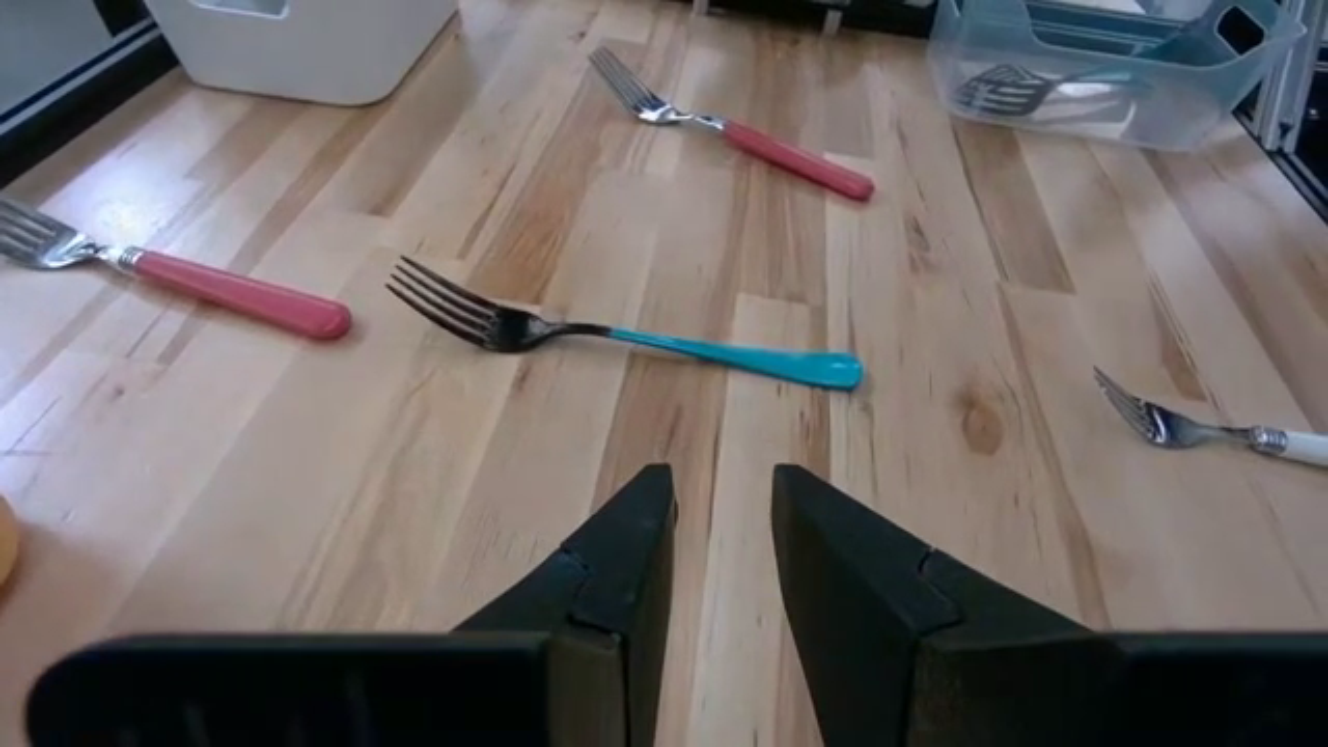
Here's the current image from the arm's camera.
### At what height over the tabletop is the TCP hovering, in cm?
11.9

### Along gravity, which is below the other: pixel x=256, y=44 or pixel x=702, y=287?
pixel x=702, y=287

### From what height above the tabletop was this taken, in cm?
21.3

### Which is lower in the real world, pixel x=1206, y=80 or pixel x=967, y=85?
pixel x=967, y=85

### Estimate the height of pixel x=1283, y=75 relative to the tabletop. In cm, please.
3.7

